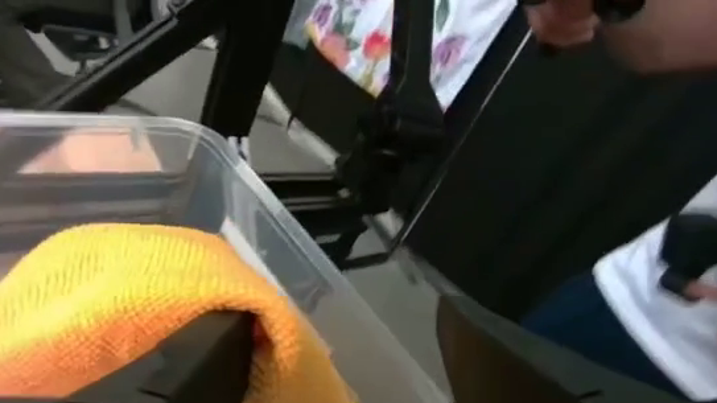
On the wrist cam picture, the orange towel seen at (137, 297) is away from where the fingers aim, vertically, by 14 mm up.
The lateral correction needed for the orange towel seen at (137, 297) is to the left.
